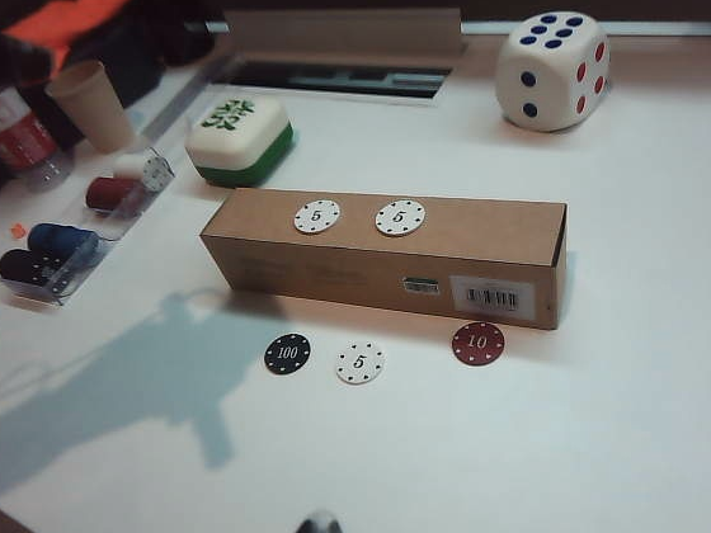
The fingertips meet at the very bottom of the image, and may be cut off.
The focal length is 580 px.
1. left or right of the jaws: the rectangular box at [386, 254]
right
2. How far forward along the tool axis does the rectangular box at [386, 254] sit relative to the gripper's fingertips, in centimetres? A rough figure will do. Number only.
32
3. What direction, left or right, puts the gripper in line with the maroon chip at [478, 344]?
right
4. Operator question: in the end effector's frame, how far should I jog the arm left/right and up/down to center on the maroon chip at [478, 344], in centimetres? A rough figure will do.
8 right, then 17 down
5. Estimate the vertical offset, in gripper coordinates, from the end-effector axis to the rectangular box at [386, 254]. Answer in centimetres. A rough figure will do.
11 down
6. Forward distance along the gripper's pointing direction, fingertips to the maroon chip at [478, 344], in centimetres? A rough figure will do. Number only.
29
